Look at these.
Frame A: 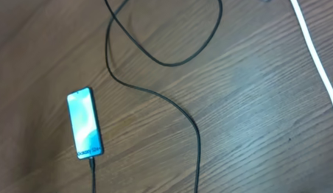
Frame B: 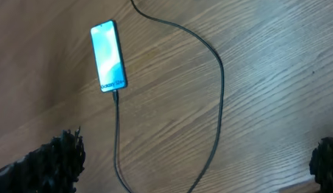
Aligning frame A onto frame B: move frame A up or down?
up
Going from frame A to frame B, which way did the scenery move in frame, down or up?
up
